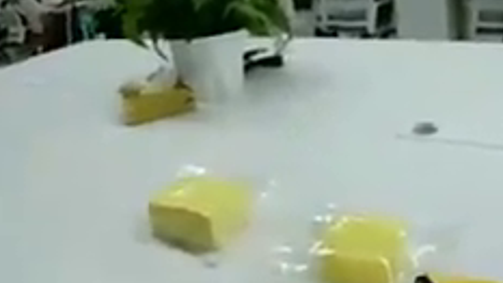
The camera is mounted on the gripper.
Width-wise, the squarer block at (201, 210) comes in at 10.4 centimeters.
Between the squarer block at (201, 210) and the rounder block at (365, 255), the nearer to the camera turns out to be the rounder block.
